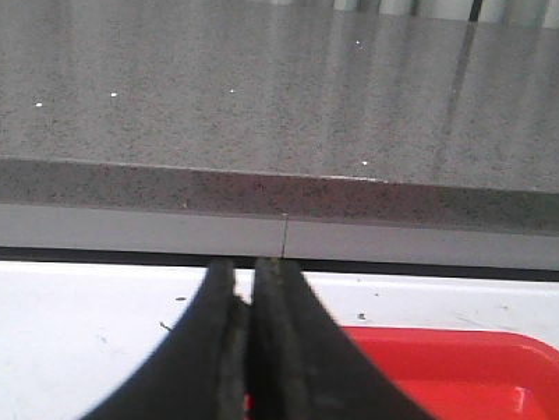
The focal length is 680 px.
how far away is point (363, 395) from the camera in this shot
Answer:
8.0 centimetres
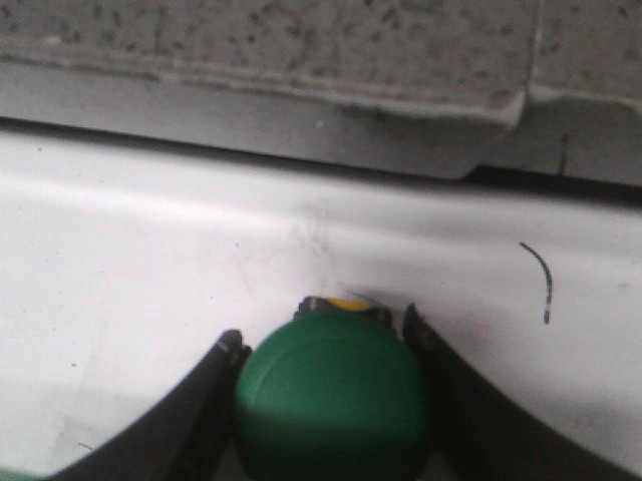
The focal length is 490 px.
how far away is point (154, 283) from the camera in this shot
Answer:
17.2 centimetres
